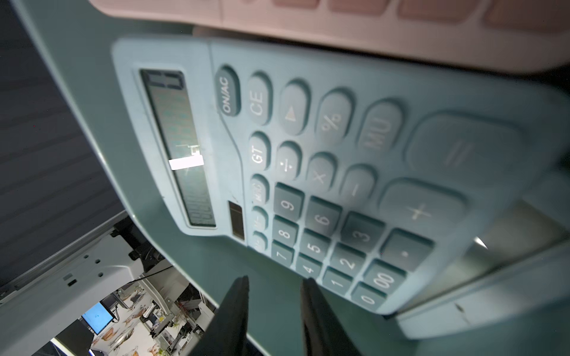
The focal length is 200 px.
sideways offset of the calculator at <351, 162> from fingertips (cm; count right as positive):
+2.7
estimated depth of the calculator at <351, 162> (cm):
7.3
